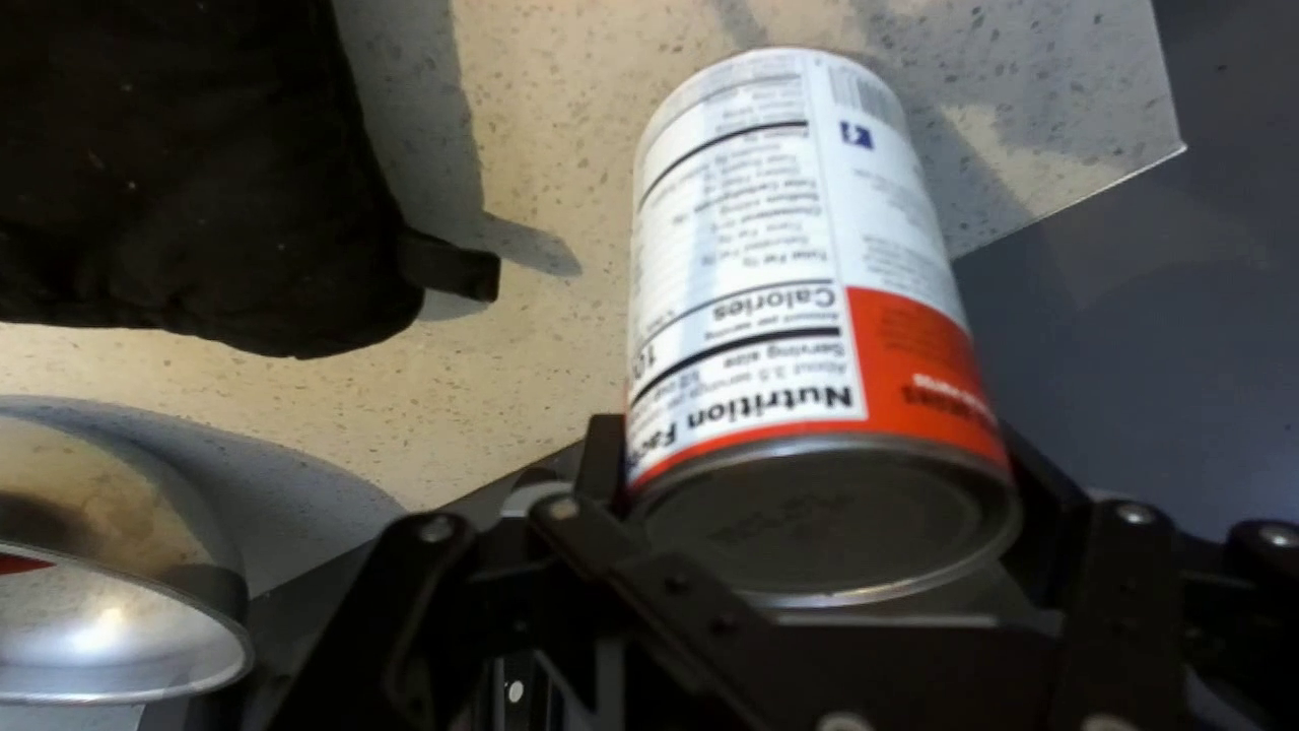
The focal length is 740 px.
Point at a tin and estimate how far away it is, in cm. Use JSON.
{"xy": [750, 253], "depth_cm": 13.9}
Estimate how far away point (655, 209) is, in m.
0.166
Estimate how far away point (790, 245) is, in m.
0.138
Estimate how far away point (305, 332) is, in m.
0.209
